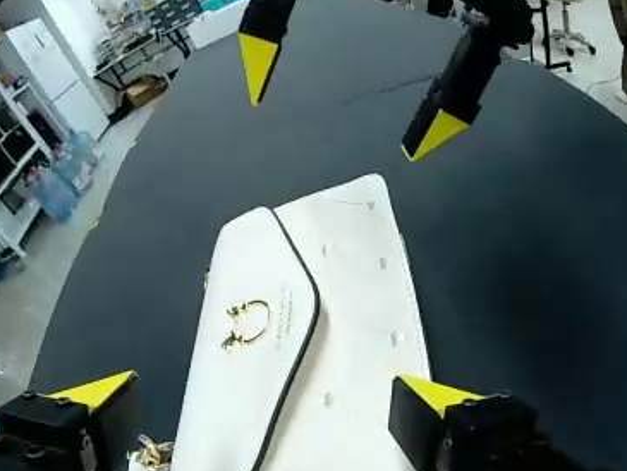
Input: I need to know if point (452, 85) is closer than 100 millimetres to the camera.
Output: No.
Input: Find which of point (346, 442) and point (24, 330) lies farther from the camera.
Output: Point (24, 330).
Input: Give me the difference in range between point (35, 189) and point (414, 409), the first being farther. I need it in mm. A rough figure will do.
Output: 2392 millimetres.
